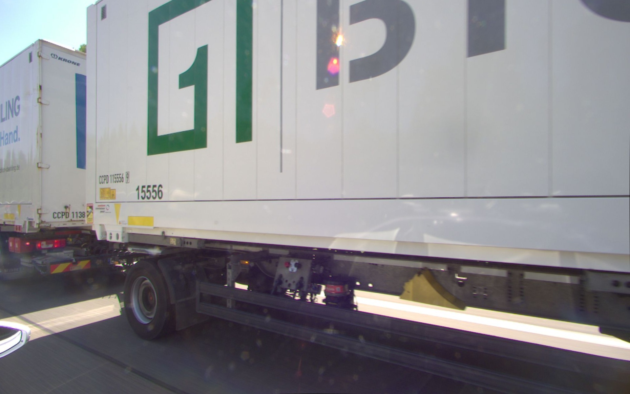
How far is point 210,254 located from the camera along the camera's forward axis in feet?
10.6

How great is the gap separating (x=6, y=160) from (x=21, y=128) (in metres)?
0.89

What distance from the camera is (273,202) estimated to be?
260 centimetres

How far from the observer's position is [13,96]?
5.72m

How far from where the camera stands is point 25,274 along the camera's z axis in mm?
5630

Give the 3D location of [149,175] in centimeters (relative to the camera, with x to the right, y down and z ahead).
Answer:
(-181, -29, 351)

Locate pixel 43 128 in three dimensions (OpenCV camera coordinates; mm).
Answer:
(-4187, -1103, 4964)

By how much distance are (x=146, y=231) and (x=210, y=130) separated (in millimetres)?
1393

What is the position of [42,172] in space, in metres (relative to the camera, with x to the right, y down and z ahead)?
(-4.20, -0.46, 4.96)

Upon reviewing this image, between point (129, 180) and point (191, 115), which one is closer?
point (191, 115)

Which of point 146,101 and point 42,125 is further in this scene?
point 42,125

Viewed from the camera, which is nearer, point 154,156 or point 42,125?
point 154,156

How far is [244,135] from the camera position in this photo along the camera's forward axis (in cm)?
276

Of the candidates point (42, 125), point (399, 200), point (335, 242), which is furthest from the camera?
point (42, 125)

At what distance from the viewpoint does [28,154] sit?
5.25 meters

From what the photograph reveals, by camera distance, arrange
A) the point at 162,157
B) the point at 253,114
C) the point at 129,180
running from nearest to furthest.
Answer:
1. the point at 253,114
2. the point at 162,157
3. the point at 129,180

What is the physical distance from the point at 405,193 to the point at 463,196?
0.34 meters

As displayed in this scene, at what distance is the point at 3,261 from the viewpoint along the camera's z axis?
6.23 meters

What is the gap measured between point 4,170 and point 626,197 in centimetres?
832

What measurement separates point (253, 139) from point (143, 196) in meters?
1.66

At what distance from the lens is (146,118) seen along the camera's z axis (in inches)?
139

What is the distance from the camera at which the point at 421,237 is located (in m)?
2.01

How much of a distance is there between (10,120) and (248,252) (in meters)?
5.69
